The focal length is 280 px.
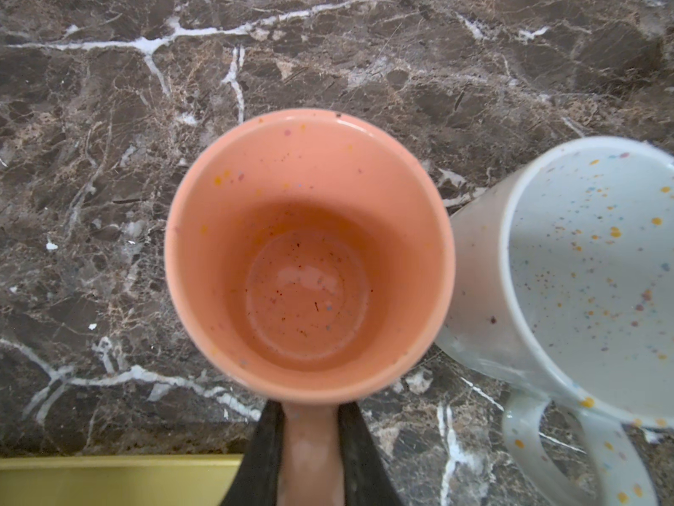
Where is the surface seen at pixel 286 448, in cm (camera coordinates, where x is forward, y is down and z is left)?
(7.0, 4.5, 1.3)

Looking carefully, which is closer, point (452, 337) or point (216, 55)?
point (452, 337)

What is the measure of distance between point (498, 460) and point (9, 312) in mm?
306

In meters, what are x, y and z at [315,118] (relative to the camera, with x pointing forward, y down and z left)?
(0.094, -0.042, 0.008)

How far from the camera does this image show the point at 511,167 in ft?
0.71

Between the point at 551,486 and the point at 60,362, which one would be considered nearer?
the point at 551,486

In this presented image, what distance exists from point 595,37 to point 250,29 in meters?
0.28

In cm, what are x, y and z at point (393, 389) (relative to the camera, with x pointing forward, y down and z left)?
(17.7, 7.8, -3.3)

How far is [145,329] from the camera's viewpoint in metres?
0.16

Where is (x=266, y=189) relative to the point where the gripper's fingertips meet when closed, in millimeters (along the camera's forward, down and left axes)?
(18, -74, 19)

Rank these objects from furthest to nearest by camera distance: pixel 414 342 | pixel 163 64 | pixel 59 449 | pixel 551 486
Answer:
pixel 163 64, pixel 59 449, pixel 551 486, pixel 414 342

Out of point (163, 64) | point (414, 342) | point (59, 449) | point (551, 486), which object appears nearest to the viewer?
point (414, 342)

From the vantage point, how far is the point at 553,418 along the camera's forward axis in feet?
0.61

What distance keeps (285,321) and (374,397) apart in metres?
0.08

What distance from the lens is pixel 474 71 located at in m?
0.23

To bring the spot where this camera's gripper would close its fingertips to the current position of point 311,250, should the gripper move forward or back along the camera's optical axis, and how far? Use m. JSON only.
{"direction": "forward", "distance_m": 0.044}

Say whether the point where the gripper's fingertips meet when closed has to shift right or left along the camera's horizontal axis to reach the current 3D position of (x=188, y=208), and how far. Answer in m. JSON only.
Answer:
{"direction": "left", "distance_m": 0.036}

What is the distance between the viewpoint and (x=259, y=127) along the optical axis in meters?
0.09

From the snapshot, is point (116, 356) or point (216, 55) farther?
point (216, 55)

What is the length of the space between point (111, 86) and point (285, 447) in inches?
9.78

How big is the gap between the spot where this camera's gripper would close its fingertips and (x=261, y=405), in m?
0.09

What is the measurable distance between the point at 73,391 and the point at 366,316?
175mm

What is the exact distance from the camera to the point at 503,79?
0.23m

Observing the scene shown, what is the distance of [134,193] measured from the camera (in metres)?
0.18

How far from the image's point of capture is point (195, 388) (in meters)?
0.16

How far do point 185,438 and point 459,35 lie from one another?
33.0cm

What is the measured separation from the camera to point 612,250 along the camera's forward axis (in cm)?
14.4
